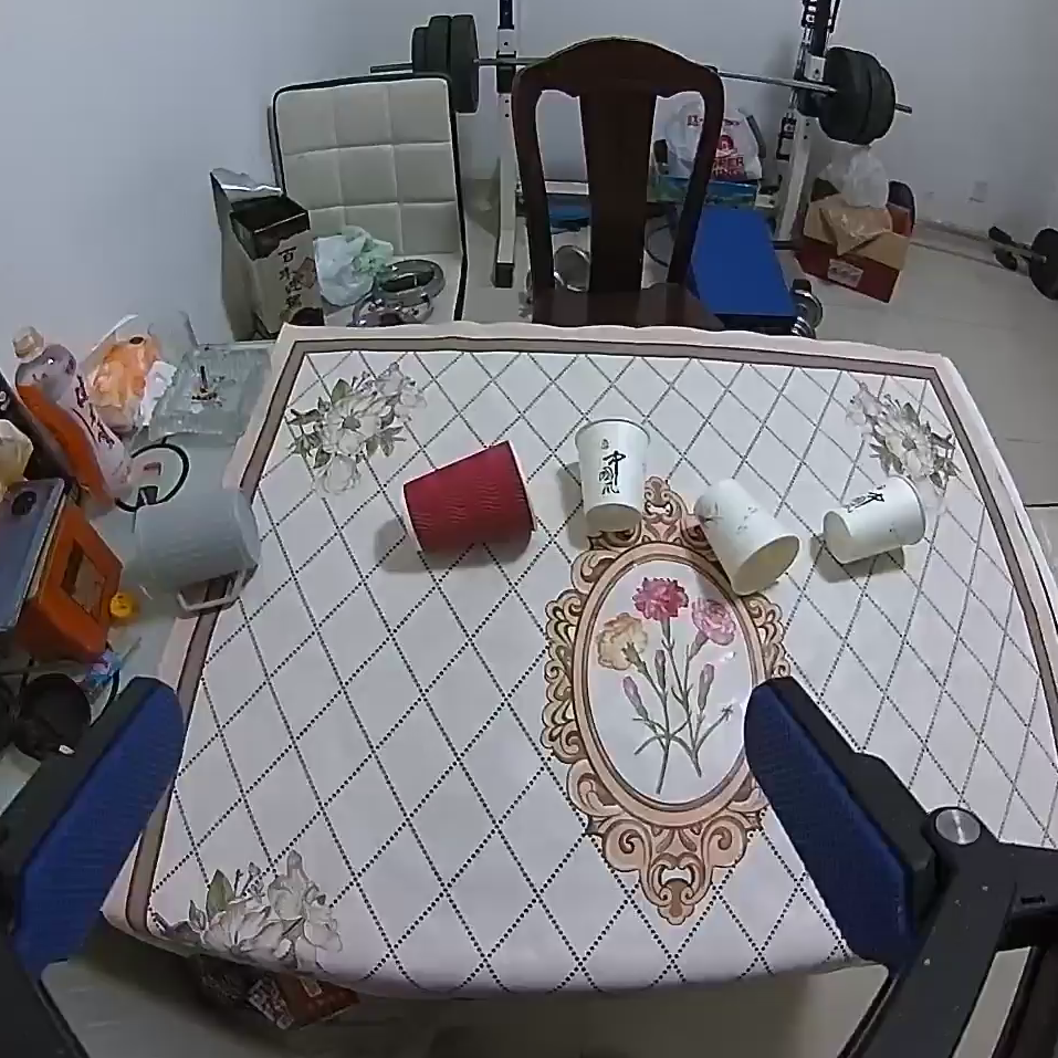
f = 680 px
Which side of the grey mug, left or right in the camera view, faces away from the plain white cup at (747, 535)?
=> left
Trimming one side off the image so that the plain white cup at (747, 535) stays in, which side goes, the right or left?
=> left
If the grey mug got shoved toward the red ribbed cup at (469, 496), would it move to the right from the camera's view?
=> yes
